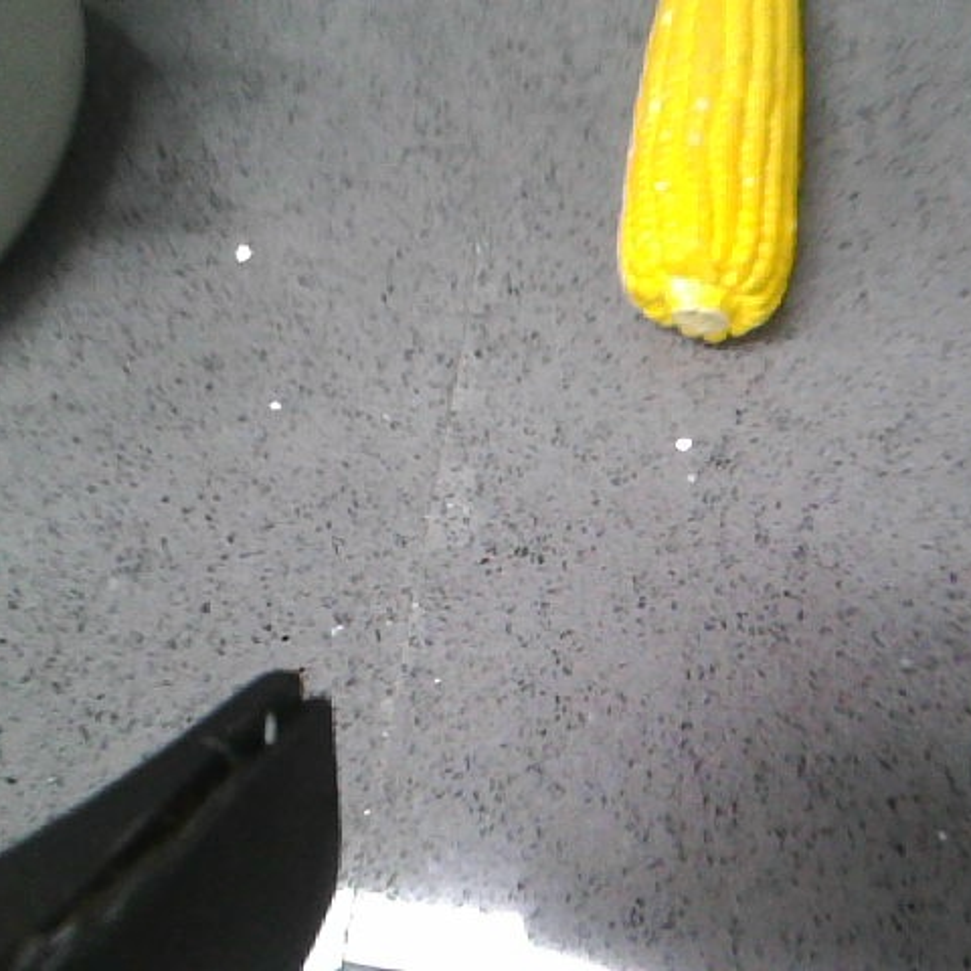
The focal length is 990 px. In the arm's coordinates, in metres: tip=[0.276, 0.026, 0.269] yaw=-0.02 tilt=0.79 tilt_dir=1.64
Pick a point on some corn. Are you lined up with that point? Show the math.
Corn: pixel (713, 162)
Where the gripper would land if lowered vertically: (713, 836)
Error right in the picture ≈ 0.011 m
Error up in the picture ≈ 0.171 m
Picture right, in the arm's axes = (cos(yaw), sin(yaw)) = (cos(-0.02), sin(-0.02)) = (1.000, -0.020)
Picture up, in the arm's axes = (-sin(yaw), cos(yaw)) = (0.020, 1.000)
Move = error right × picture right + error up × picture up = 0.011 × (1.000, -0.020) + 0.171 × (0.020, 1.000) = (0.014, 0.171) m
Goal = tip + move = (0.276, 0.026) + (0.014, 0.171) = (0.290, 0.197) m
Distance to move = √(0.014² + 0.171²) = 0.172 m
Lined up (within 0.02 m)? 0.172 ≥ 0.02, so no
